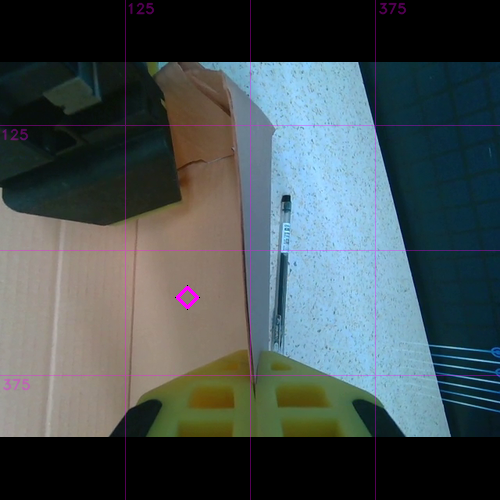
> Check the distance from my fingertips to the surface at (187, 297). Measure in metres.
0.067 m
